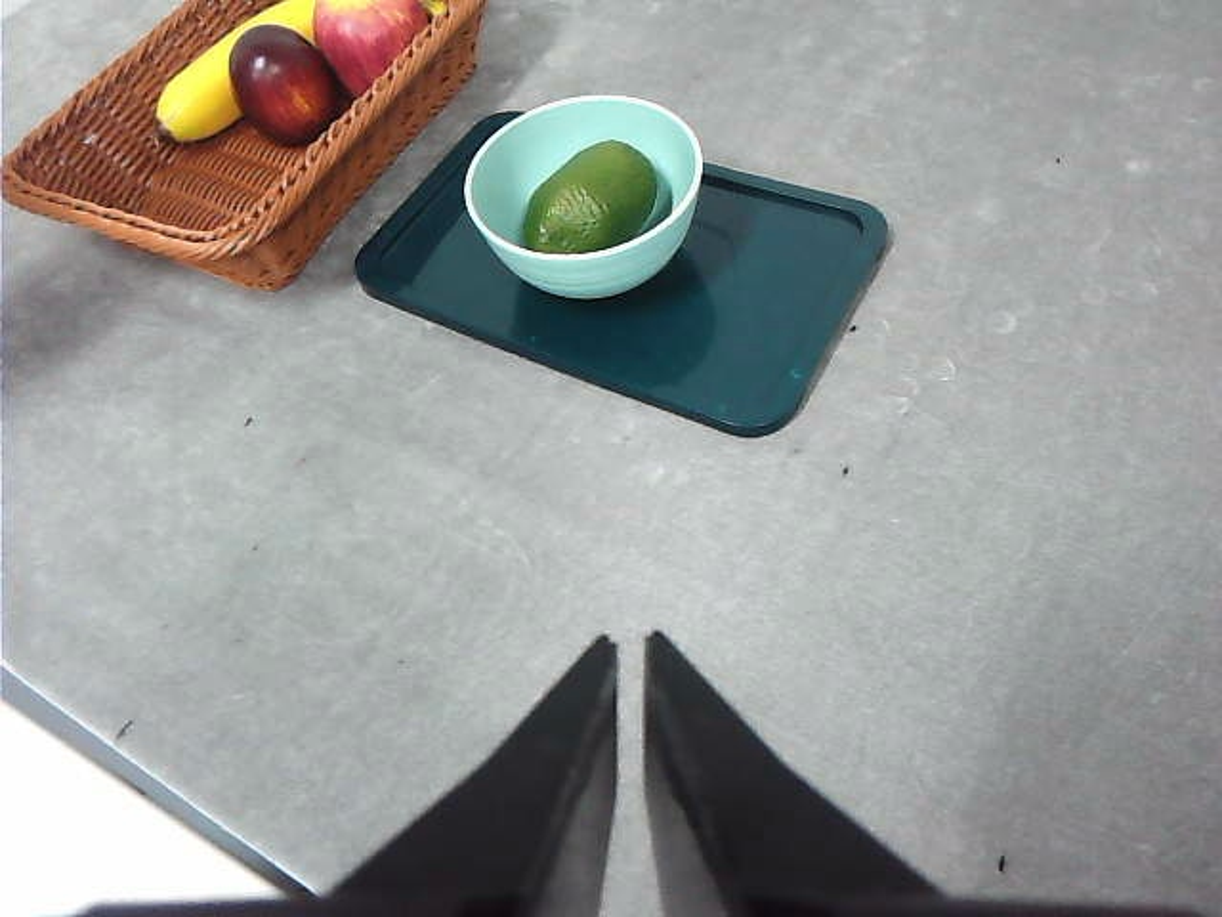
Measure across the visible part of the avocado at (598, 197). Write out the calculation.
True size ≈ 7.4 cm
Opposite edges: (524, 227), (656, 174)
Size in pixels = √((656 − 524)² + (227 − 174)²) = 142 px
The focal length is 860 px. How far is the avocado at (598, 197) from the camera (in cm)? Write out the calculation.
Depth = focal length × true size ÷ size in pixels = 860 × 7.4 ÷ 142 = 44.8 cm
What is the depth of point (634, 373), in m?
0.430
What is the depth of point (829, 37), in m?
0.566
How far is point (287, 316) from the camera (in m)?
0.483
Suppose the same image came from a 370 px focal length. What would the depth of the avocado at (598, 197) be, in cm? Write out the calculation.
Depth = focal length × true size ÷ size in pixels = 370 × 7.4 ÷ 142 = 19.3 cm
